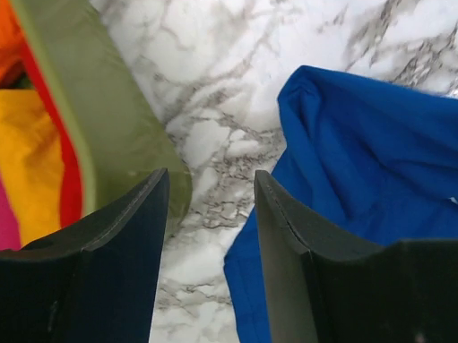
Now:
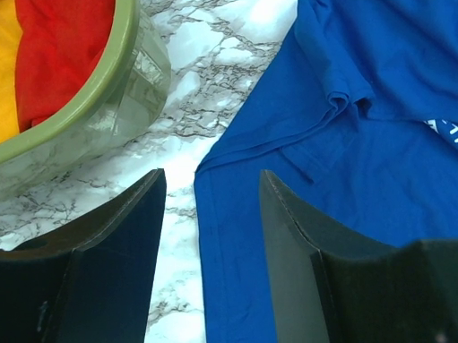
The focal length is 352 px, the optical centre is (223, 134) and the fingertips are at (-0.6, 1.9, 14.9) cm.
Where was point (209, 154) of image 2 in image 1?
[235, 243]
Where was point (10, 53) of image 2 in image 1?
[56, 189]
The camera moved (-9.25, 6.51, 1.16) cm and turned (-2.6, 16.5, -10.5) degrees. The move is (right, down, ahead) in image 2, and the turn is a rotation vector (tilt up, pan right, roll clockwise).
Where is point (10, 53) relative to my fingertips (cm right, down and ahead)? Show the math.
Match in image 1: (56, 189)
Lens distortion: small
Without the rotation = (56, 189) rotated by (2.6, -16.5, 10.5) degrees = (-99, 134)
Disparity in x = -99 - 10 = -109 px
Pixels from centre = -99 - 223 = -322 px
Depth = (focal length * move right - pixels from centre * move ahead) / disparity = (352 * (-9.25) - (-322) * 1.16) / (-109) = (-3256 - (-373.52)) / (-109) = -2882.48 / (-109) = 26.4 cm
Right of the camera: about -16.2 cm
Down from the camera: about -6.2 cm
Offset = (right, down, depth) - fingertips = (-16.2, -6.2, 26.4) - (-0.6, 1.9, 14.9) = (-15.6, -8.1, 11.5) cm
Between the fingers? no
